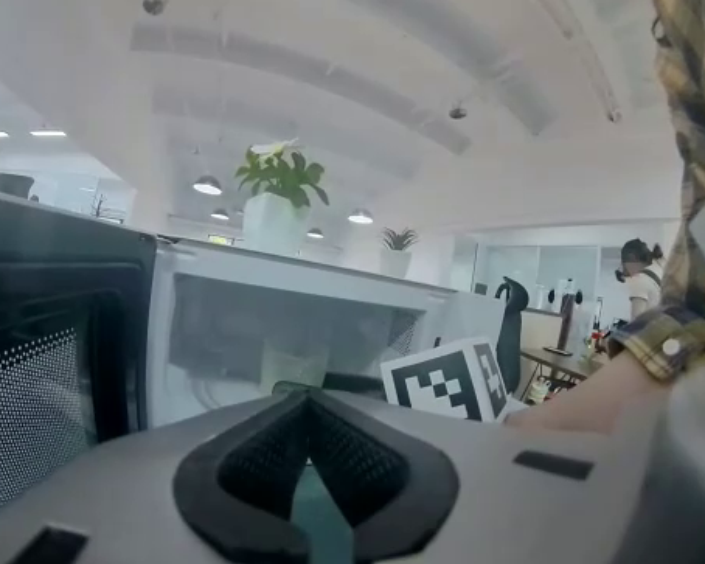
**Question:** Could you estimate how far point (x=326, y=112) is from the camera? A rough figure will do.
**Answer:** about 322 cm

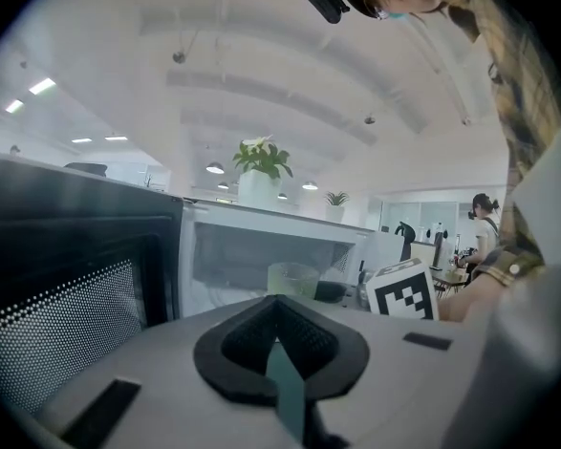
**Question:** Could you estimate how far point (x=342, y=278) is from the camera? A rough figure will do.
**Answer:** about 28 cm

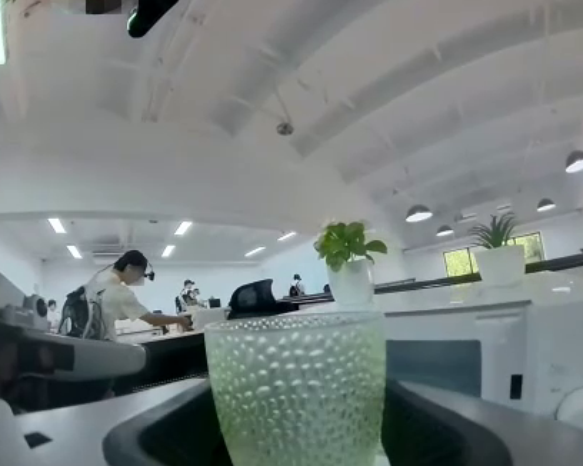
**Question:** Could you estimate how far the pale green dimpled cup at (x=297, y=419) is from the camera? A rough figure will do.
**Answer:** about 5 cm

